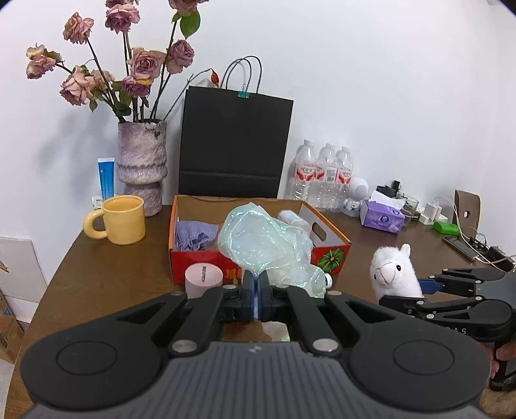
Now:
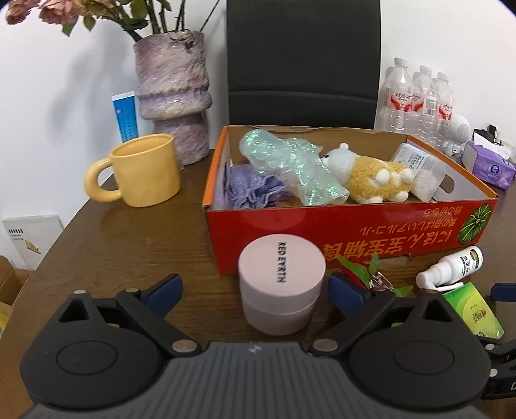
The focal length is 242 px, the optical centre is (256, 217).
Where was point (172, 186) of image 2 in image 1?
[141, 232]
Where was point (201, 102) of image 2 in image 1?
[160, 174]
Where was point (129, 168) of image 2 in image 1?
[116, 219]
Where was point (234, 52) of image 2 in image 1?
[186, 144]
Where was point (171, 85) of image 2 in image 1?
[143, 162]
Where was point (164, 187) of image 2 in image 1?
[137, 233]
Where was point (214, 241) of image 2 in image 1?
[173, 265]
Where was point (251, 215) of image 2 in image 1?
[190, 253]
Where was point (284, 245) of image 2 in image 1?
[205, 267]
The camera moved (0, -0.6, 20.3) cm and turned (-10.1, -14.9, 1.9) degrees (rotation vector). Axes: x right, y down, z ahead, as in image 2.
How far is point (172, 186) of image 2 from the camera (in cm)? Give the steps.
In image 1: (141, 232)
Lens distortion: too large to triangulate
Depth by eye ~ 31.5 cm
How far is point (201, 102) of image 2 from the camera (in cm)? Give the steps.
In image 1: (160, 174)
Lens distortion: too large to triangulate
Depth by eye ~ 35.8 cm
